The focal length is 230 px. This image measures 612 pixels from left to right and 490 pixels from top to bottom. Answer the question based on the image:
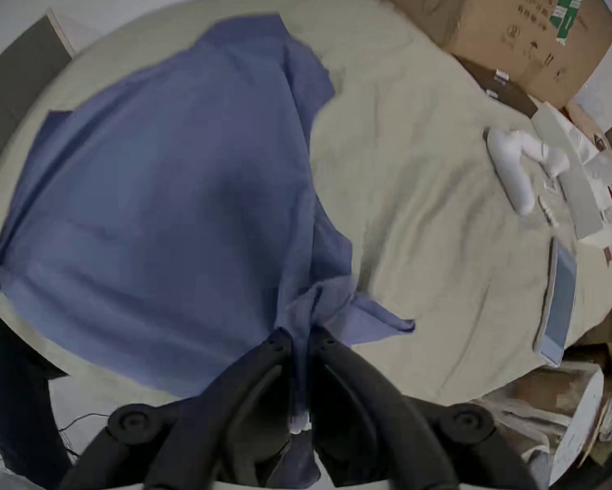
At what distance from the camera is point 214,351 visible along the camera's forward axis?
15.1 centimetres

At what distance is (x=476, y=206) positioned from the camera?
203 mm

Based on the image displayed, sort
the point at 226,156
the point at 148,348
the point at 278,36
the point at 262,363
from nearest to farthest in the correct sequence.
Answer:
the point at 262,363
the point at 148,348
the point at 226,156
the point at 278,36

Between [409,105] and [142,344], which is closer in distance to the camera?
[142,344]

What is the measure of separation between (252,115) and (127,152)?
0.15m

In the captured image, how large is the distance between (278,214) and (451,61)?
1.632 ft

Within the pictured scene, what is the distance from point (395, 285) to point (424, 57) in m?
0.43

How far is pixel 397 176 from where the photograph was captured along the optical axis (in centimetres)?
20.7

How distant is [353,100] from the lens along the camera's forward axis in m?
0.24

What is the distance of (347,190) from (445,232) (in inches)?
4.04

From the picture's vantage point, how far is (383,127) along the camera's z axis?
0.740 ft

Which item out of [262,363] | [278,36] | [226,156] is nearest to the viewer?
[262,363]

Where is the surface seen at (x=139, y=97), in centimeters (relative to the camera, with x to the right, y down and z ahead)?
(-22.8, -20.1, 21.4)

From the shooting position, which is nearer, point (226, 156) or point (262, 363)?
point (262, 363)

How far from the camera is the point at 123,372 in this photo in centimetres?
13.5

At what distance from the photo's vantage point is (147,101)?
213 mm

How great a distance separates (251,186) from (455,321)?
0.708 ft

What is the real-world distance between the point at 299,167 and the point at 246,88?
0.437 ft

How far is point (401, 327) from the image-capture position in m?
0.16

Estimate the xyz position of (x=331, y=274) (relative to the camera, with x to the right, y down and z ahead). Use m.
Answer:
(0.019, 0.022, 0.169)

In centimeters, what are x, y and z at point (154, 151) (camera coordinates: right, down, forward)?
(-16.2, -10.0, 19.7)

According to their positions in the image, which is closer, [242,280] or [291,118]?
[242,280]

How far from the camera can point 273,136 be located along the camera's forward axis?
207 mm
